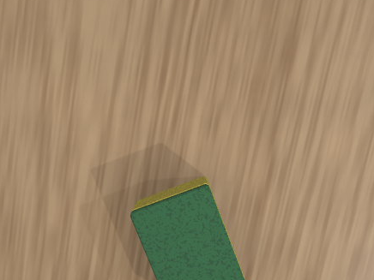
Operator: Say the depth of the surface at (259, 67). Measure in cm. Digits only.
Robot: 30.5
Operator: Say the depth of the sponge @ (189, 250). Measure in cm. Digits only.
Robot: 28.4
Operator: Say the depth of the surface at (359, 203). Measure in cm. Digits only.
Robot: 31.7
